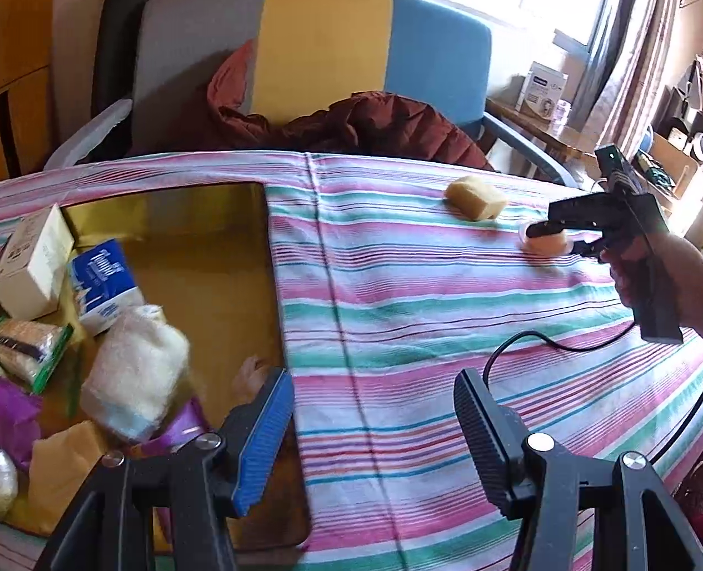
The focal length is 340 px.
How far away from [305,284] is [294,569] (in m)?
0.207

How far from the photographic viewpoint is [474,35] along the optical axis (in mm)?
854

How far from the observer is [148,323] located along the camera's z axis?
16.5cm

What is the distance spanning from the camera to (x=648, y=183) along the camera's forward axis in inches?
49.73

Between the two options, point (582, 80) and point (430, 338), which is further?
point (582, 80)

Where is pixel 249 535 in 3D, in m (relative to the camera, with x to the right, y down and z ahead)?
(-0.055, 0.128, 0.135)

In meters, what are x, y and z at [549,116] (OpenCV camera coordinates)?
(0.803, -0.698, 1.100)

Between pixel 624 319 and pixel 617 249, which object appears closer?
pixel 617 249

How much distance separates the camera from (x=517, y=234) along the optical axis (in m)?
0.409

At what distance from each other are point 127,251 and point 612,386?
470mm

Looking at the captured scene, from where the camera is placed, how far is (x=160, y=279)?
0.258 meters

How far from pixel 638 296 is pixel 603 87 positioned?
178.1 cm

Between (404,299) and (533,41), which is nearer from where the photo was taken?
(404,299)

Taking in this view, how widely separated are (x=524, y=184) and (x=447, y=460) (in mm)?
548

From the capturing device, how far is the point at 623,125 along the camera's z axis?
3.983 ft

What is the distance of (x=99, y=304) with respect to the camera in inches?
7.41

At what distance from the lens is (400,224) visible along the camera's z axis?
36.3 centimetres
